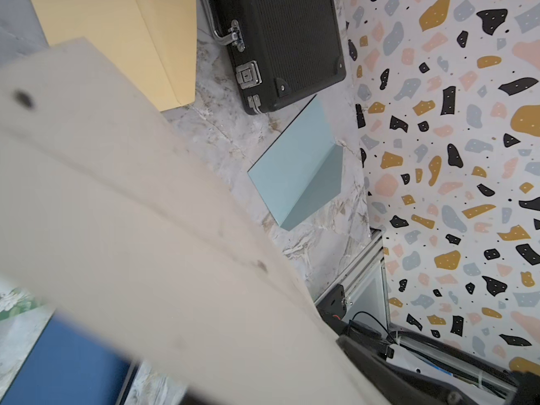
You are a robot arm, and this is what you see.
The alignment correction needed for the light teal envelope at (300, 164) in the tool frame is 6cm right and 13cm down.
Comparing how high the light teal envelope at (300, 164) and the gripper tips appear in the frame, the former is higher.
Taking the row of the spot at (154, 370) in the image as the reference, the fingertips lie above it.
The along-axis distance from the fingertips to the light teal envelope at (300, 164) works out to 38cm.
